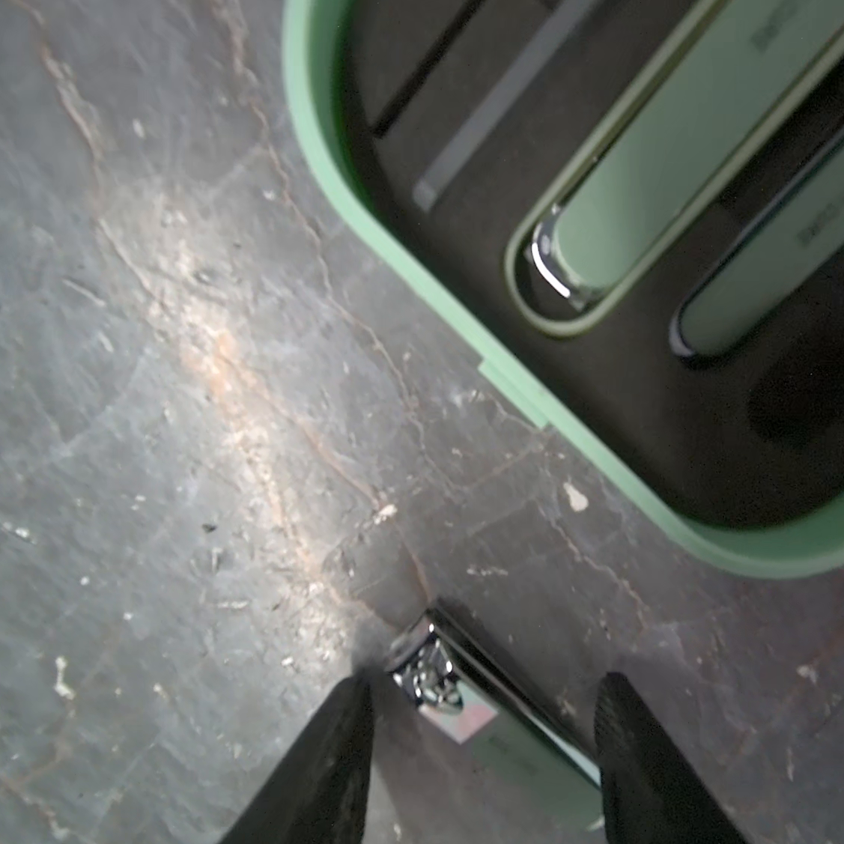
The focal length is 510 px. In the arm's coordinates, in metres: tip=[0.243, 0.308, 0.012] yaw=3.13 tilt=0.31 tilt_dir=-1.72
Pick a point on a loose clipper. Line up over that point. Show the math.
Loose clipper: pixel (479, 726)
Where the gripper would land: (487, 718)
Gap right in the picture ≈ -0.001 m
Gap up in the picture ≈ -0.002 m
Picture right, in the arm's axes = (cos(yaw), sin(yaw)) = (cos(3.13), sin(3.13)) = (-1.000, 0.012)
Picture up, in the arm's axes = (-sin(yaw), cos(yaw)) = (-0.012, -1.000)
Move = gap right * picture right + gap up * picture up = -0.001 * (-1.000, 0.012) + (-0.002) * (-0.012, -1.000) = (0.001, 0.002) m
Target = tip + move = (0.243, 0.308) + (0.001, 0.002) = (0.244, 0.310) m
Distance to move = sqrt(0.001^2 + 0.002^2) = 0.002 m
Already lined up (within 0.02 m)? 0.002 < 0.02, so yes
